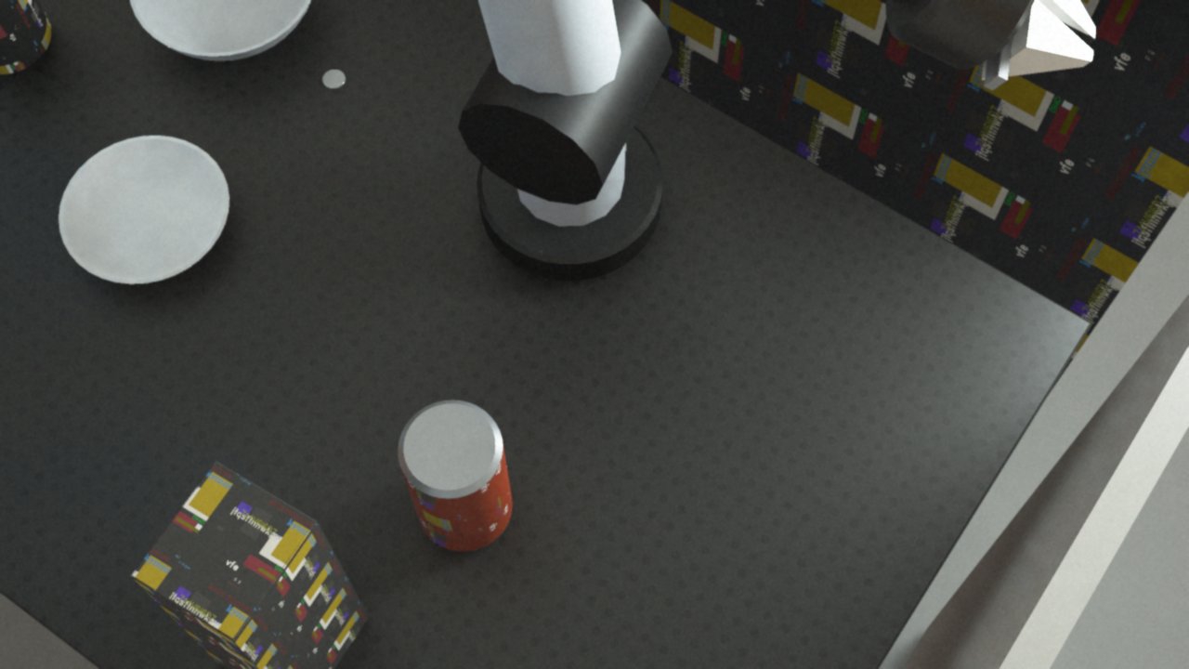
* **depth reading for the can at (456, 474):** 96 centimetres
* **distance the bowl at (144, 209) to the can at (456, 474):** 38 centimetres
* **lens-to-coin at (333, 79) distance:** 123 centimetres
